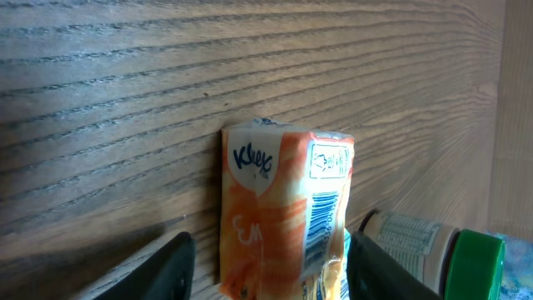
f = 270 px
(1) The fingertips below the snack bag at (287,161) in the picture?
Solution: yes
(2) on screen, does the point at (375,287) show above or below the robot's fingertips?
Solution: below
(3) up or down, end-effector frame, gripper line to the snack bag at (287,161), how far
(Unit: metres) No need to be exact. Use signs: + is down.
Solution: -0.03
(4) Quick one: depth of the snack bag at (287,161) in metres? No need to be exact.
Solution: 0.08
